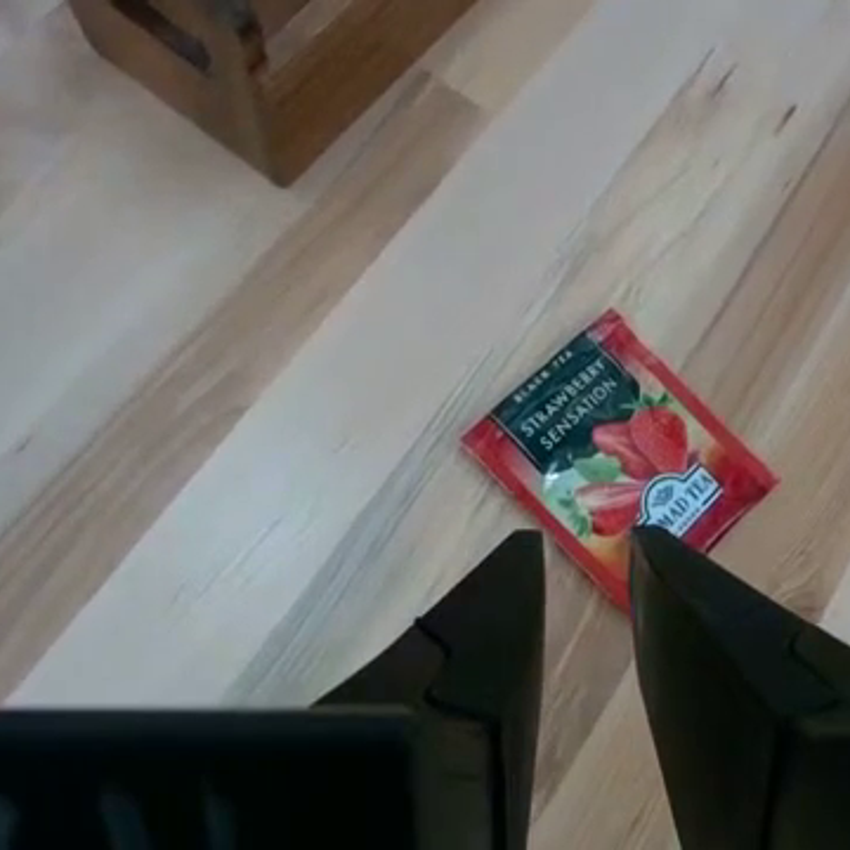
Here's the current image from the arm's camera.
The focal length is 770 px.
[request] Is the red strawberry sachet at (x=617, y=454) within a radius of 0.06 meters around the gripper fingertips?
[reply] nope
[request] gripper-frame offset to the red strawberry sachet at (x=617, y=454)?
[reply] 0.018 meters to the right, 0.030 meters down, 0.118 meters forward
